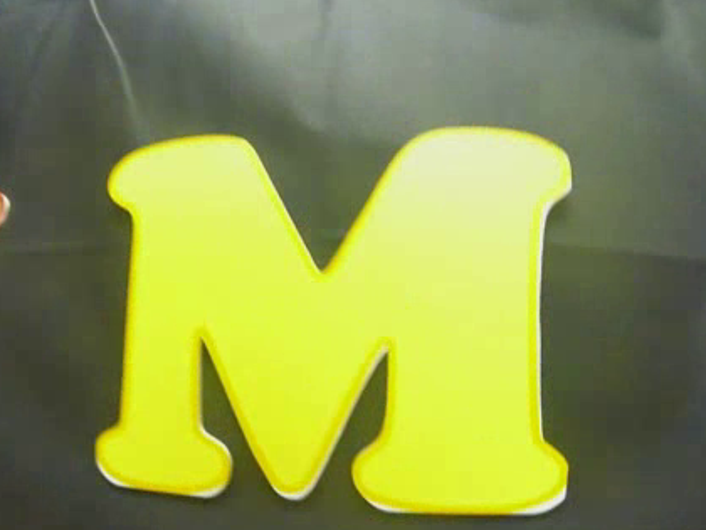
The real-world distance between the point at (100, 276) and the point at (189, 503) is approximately 21.7 cm.
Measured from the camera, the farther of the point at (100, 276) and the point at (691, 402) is the point at (100, 276).
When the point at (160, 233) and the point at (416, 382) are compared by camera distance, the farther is the point at (160, 233).
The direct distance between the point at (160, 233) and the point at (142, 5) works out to 32.3 cm.
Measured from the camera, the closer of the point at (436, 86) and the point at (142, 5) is the point at (436, 86).
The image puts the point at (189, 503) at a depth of 35.1 cm.
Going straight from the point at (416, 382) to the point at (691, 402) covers 21.5 cm.
